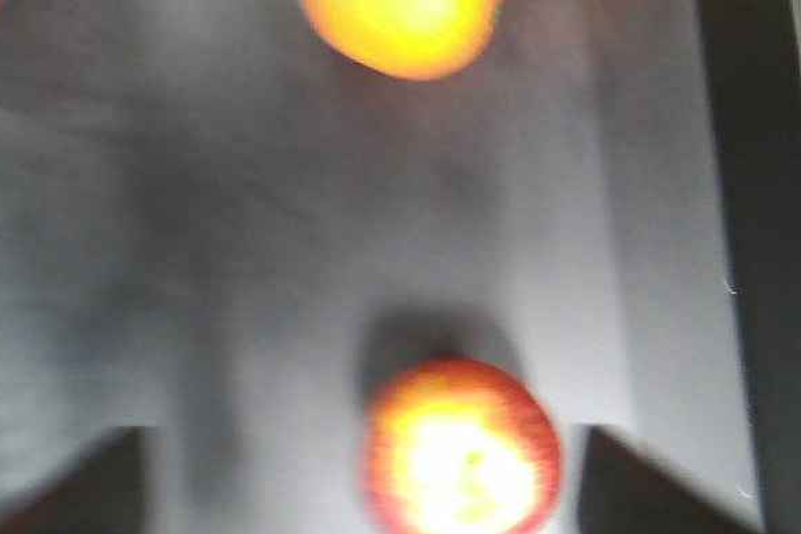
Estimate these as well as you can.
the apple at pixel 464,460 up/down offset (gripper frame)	Down by 4.5 cm
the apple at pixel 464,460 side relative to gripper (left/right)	Right
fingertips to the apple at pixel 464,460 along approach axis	7.2 cm
